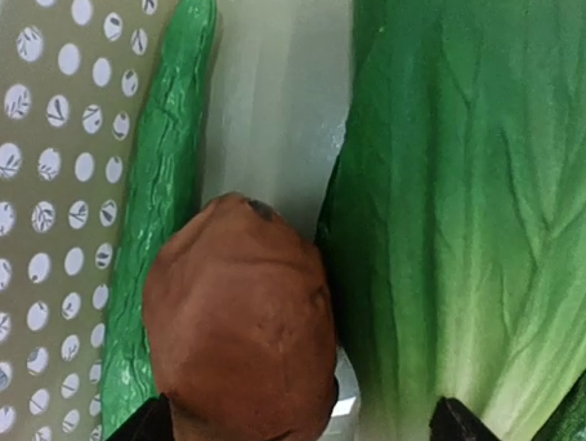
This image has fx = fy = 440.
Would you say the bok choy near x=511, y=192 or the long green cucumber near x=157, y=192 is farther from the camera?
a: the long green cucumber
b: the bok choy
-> a
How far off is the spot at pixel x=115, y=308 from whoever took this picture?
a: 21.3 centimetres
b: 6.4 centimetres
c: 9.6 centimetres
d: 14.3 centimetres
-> d
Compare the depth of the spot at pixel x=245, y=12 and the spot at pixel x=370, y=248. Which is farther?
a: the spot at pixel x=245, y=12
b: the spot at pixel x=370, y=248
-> a
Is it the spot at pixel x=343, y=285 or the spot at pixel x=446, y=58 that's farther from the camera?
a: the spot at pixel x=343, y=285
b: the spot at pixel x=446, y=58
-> a
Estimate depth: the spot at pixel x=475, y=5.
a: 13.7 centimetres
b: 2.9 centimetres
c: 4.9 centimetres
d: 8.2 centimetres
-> d
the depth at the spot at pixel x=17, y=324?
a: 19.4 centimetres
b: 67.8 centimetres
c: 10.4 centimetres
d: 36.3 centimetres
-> c
